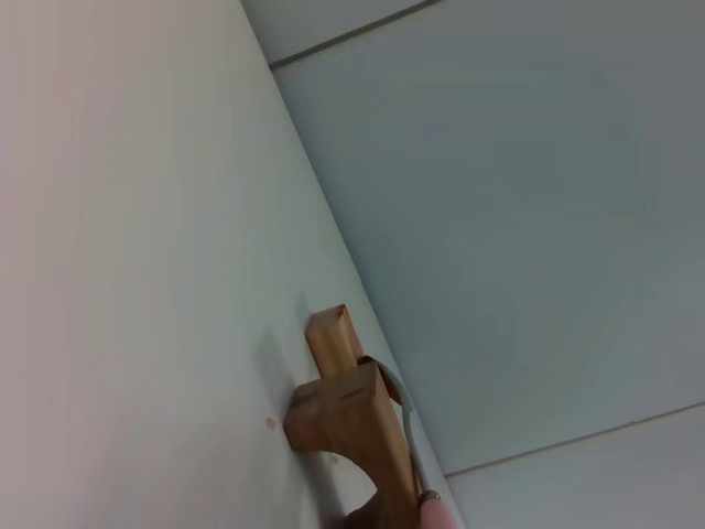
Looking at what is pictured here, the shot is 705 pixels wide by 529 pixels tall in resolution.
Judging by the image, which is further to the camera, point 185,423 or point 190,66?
point 190,66

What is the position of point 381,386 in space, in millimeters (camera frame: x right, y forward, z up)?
(11, 205, -36)

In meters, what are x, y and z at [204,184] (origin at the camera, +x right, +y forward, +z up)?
(-0.042, 0.201, 0.025)

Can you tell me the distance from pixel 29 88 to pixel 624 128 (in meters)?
0.42

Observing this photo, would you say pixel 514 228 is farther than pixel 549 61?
Yes

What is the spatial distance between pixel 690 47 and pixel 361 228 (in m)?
0.24

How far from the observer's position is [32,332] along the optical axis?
0.10 meters

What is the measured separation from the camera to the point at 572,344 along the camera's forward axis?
1.806ft

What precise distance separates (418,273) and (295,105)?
159 mm

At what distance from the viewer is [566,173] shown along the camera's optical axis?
474mm

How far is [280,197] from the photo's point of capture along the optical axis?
311mm

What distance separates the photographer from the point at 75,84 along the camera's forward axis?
0.14 meters

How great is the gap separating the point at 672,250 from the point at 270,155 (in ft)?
1.11

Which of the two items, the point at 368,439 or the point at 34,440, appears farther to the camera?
the point at 368,439

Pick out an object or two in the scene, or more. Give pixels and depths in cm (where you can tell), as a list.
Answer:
- blocks [353,410]: 18.7 cm
- spoon [403,417]

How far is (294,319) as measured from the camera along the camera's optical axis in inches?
9.99

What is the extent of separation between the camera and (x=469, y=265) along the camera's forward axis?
0.51 metres

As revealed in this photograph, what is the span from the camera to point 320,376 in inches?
10.29
